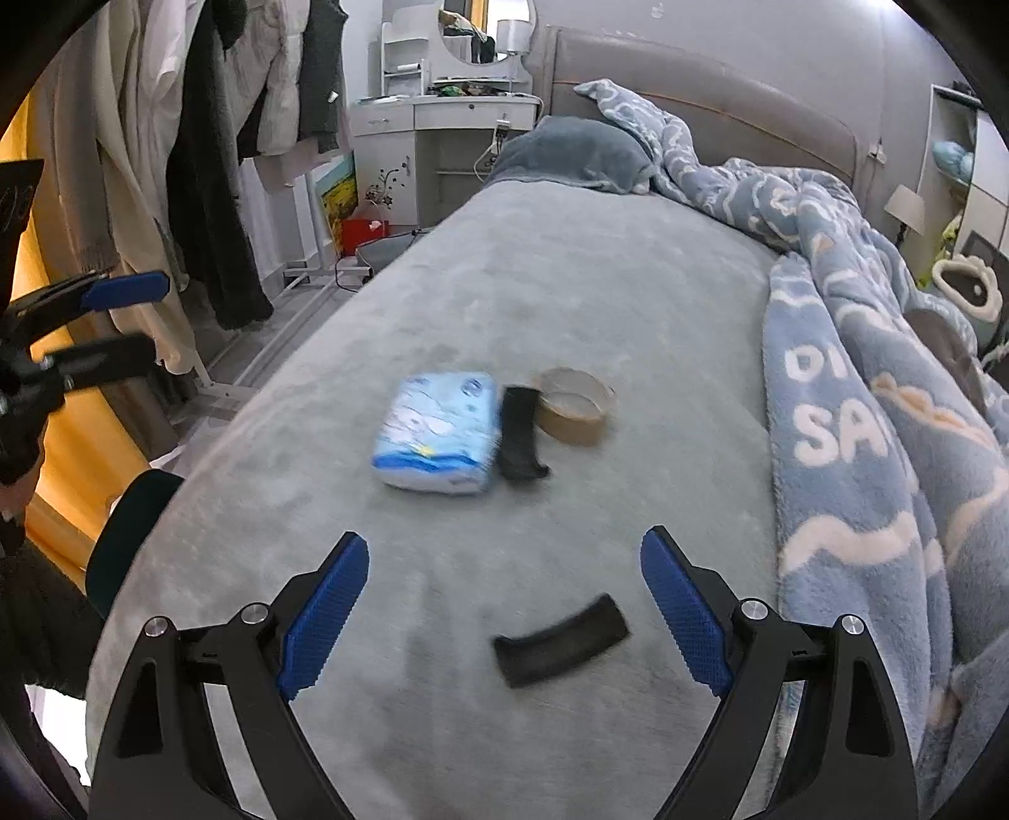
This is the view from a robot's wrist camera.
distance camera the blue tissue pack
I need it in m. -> 0.195 meters.
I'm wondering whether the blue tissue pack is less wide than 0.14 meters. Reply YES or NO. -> YES.
